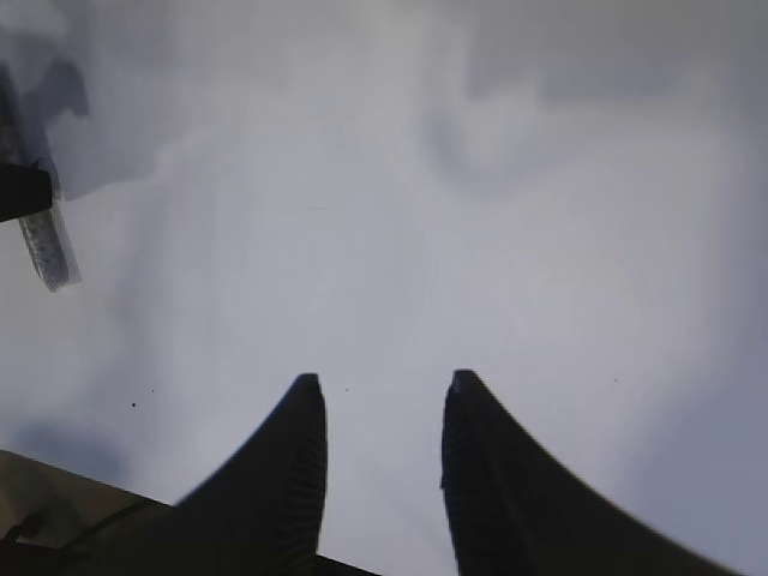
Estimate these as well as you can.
Looking at this frame, should the TCP go left to align with the glue tube at (47, 246)? (Y/N) Answer: Y
The glue tube at (47, 246) is how far from the camera? In inches, please. Reply in plain English. Answer: In camera coordinates, the glue tube at (47, 246) has a depth of 13.8 inches.
